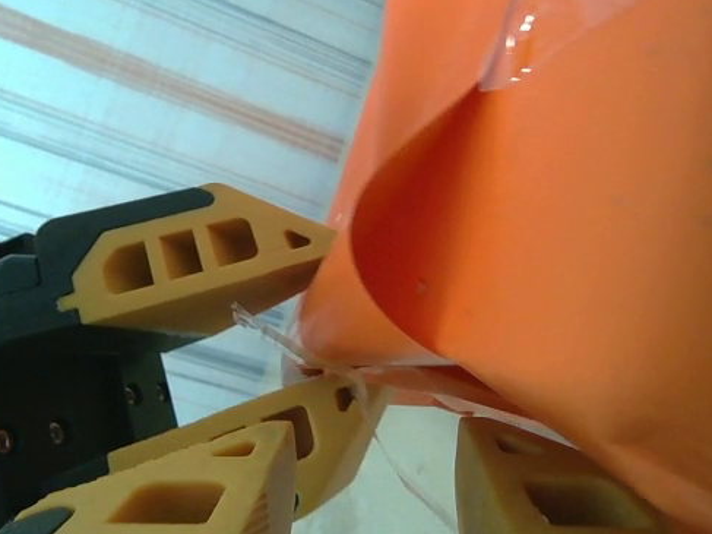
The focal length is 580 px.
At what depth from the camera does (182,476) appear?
2.94 inches

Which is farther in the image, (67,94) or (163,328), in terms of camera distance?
(67,94)

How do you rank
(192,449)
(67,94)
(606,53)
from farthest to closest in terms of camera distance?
1. (67,94)
2. (192,449)
3. (606,53)

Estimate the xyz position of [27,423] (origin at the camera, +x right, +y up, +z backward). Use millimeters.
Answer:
(-71, -34, -127)

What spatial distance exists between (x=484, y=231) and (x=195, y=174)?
67.7 cm

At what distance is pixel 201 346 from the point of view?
72.0 cm

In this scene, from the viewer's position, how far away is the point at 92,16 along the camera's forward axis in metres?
0.650

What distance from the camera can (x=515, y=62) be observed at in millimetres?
63

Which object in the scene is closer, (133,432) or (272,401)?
(272,401)

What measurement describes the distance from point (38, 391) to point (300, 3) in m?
0.662

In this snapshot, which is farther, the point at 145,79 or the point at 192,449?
the point at 145,79

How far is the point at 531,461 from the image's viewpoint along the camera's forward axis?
0.252 ft

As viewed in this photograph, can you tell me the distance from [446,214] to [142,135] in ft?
2.239

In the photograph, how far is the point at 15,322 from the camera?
124 mm

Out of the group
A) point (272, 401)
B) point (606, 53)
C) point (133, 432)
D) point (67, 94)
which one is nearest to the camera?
point (606, 53)

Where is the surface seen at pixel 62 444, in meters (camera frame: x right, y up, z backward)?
(-0.067, -0.040, -0.134)

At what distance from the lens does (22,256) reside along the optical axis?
0.128 metres

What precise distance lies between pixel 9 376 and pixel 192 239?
0.159 feet

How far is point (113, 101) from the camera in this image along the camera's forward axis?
667mm

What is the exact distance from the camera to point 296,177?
2.351 ft

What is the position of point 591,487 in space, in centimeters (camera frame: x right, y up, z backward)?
(3.0, -2.8, -7.2)

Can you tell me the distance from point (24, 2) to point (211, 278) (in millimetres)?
676
